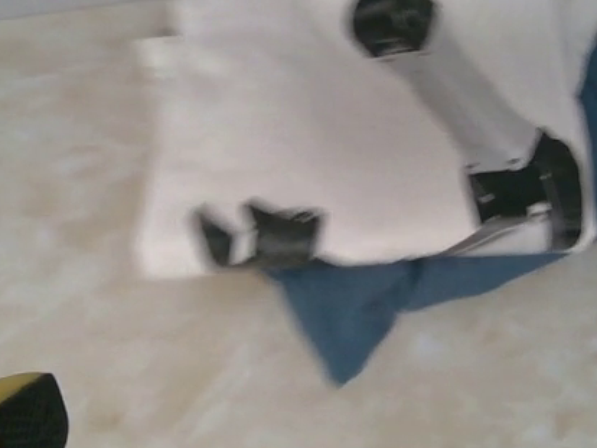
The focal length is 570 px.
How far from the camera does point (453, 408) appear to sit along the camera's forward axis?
340 mm

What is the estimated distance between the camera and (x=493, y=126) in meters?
0.303

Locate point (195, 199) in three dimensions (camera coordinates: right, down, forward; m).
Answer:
(-0.060, -0.015, 0.335)

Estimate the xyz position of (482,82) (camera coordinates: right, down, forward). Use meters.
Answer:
(0.104, -0.080, 0.311)

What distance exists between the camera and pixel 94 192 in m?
0.426

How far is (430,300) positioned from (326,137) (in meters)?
0.111

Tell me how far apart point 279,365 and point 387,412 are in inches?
2.85

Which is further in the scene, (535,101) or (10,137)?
(10,137)

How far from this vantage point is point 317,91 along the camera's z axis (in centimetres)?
32.9

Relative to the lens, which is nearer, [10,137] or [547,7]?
[547,7]

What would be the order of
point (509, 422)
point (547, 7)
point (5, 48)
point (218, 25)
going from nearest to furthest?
point (547, 7), point (509, 422), point (218, 25), point (5, 48)

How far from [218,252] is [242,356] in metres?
0.081

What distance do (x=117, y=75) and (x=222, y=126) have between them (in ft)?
0.568

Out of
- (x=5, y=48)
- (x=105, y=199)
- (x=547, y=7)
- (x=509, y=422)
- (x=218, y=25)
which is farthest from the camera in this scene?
(x=5, y=48)

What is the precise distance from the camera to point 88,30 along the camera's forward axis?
0.486 metres

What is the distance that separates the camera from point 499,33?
1.008 ft

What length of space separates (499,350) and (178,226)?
20.9cm

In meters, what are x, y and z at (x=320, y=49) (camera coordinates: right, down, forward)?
(0.014, -0.107, 0.340)

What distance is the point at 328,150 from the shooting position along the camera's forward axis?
31.5 cm

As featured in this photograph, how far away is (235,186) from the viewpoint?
0.327 m

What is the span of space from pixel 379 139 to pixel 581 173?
0.109m

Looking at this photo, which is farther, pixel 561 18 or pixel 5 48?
pixel 5 48

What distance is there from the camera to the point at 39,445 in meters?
0.093
